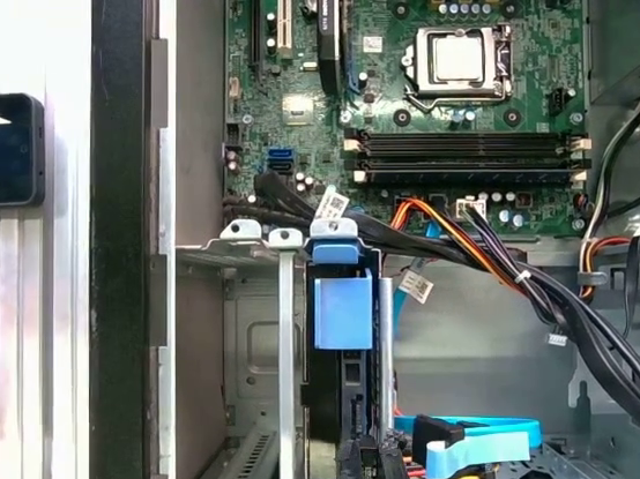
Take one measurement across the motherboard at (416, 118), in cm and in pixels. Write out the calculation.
Actual size ~ 24.2 cm
Edges: (227, 118), (583, 118)
Apparent size = 583 - 227 = 356 px
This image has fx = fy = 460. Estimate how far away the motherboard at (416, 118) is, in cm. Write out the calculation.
Depth = focal length * actual size / apparent size = 460 * 24.2 / 356 = 31.3 cm
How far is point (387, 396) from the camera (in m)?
0.178
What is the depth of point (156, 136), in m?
0.157
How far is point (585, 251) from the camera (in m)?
0.293
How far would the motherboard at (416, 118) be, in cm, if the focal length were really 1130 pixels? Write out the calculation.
Depth = focal length * actual size / apparent size = 1130 * 24.2 / 356 = 76.8 cm
